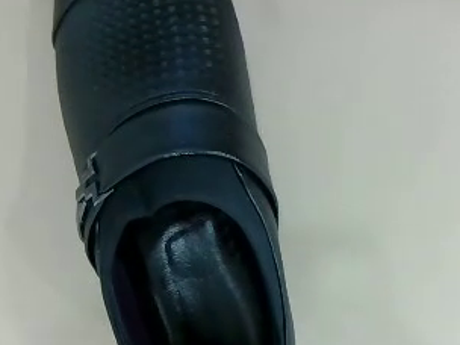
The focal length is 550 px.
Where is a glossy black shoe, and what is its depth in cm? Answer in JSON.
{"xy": [176, 194], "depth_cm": 17.6}
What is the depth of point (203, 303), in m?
0.19
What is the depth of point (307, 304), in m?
0.29
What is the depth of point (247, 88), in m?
0.22
